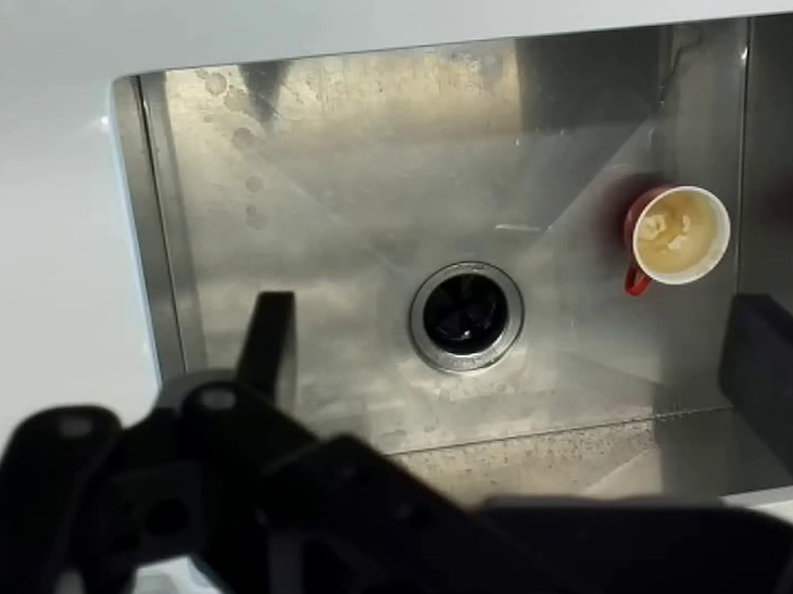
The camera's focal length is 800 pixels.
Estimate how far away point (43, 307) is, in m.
0.579
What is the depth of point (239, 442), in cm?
10.6
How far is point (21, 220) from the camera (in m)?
0.561
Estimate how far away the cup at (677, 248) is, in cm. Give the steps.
Physical span: about 8.7 cm
Edge pixels: (676, 186), (678, 284)
Apparent span = sqrt((678 - 676)^2 + (284 - 186)^2) = 98 px
Distance from the camera = focal length * physical span / apparent span = 800 * 8.7 / 98 = 71.0 cm
